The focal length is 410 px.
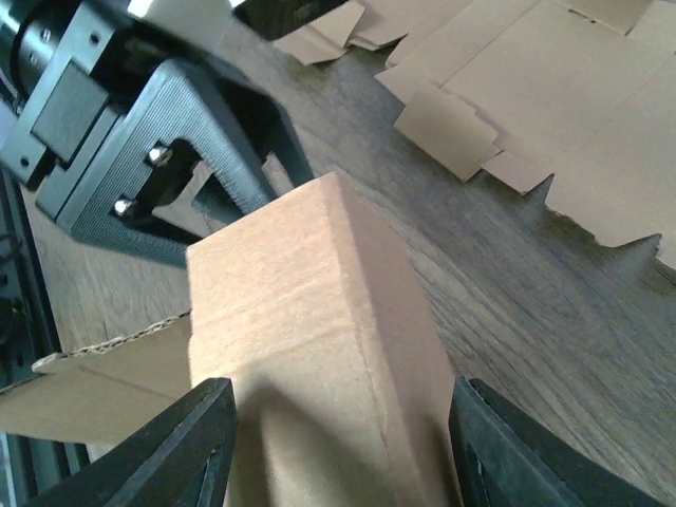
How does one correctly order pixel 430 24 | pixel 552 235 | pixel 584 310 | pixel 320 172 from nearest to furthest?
pixel 584 310 → pixel 552 235 → pixel 320 172 → pixel 430 24

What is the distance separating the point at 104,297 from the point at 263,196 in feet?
1.179

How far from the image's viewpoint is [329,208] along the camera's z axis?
104 mm

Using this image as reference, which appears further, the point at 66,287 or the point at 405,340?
the point at 66,287

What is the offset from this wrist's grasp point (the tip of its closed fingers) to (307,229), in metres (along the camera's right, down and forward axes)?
(-0.009, -0.040, 0.008)

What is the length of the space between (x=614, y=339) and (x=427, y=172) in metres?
0.201

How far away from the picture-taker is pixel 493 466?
71 millimetres

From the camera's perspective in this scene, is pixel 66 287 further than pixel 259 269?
Yes

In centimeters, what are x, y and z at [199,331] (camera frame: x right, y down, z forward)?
(-3.7, 2.1, 11.0)

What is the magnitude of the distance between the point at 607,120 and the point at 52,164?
0.413m

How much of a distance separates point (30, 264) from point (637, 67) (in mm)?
652

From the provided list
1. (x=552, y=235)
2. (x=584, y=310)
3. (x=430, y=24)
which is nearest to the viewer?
(x=584, y=310)

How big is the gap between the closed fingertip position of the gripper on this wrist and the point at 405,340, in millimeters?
23

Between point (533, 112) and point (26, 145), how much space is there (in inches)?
15.47

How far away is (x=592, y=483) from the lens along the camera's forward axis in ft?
0.170

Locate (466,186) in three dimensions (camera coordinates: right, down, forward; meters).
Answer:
(0.117, -0.060, 0.369)

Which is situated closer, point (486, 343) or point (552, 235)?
point (486, 343)

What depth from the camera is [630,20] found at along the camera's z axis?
402mm

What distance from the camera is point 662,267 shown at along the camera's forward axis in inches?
11.69

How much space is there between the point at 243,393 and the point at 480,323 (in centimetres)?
25.1

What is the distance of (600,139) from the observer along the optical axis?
354 mm

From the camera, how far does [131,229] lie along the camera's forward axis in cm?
13.6

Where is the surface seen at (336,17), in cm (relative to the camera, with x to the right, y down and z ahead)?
(0.1, -28.4, 49.1)

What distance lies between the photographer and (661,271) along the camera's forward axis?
0.969ft

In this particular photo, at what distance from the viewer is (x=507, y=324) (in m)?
0.306

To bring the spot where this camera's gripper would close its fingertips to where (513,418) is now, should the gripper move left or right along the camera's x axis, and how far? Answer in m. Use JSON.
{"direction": "right", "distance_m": 0.029}

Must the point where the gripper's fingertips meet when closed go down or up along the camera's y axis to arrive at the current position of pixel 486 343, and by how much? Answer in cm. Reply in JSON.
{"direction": "down", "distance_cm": 3.2}
